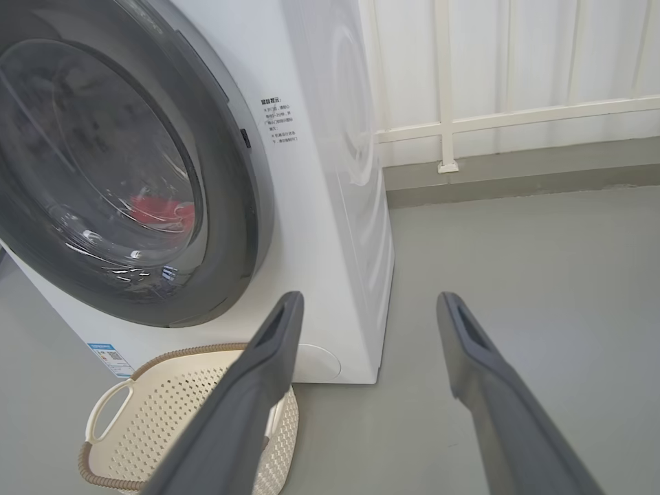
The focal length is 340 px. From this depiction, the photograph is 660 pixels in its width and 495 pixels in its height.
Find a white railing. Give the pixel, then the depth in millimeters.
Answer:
[579,111], 897 millimeters

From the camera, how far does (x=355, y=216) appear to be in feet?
1.529

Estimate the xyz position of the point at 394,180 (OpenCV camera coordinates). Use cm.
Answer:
(21.1, -22.1, 108.5)

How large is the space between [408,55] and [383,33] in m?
0.091

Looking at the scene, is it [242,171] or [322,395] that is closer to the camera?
[242,171]

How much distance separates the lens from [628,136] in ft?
3.190

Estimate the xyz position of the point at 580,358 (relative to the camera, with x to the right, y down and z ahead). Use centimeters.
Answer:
(40.2, 17.9, 50.3)

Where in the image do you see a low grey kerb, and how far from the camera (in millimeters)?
(573, 168), 896 millimeters

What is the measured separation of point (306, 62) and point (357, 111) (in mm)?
171

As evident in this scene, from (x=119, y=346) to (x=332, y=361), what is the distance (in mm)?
403

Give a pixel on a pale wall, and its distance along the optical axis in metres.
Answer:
[538,48], 0.873 metres

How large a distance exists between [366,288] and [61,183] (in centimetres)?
47.0

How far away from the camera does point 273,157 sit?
14.34 inches

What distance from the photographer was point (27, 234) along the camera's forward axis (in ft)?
1.642

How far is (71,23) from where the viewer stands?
1.037 feet

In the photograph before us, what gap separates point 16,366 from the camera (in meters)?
0.878

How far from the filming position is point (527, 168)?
970mm

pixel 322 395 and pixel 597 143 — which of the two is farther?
pixel 597 143

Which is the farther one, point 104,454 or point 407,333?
point 407,333

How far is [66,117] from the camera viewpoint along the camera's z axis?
459 millimetres
